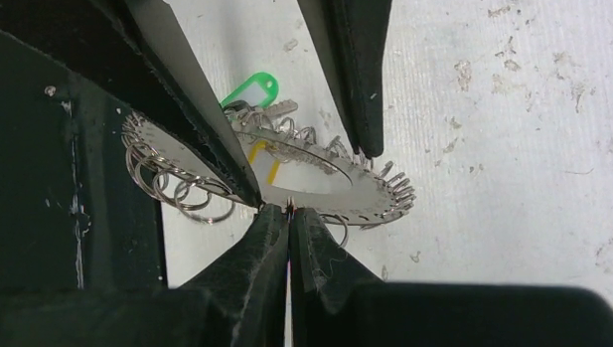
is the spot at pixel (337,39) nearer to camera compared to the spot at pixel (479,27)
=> yes
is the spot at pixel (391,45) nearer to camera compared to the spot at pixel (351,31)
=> no
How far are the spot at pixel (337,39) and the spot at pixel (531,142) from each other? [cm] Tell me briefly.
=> That's roughly 23.3 cm.
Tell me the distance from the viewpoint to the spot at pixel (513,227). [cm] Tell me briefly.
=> 29.2 cm from the camera.
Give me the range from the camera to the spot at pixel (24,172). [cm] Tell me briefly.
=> 32.7 cm from the camera.
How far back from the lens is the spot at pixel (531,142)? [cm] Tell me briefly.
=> About 29.2 cm from the camera.
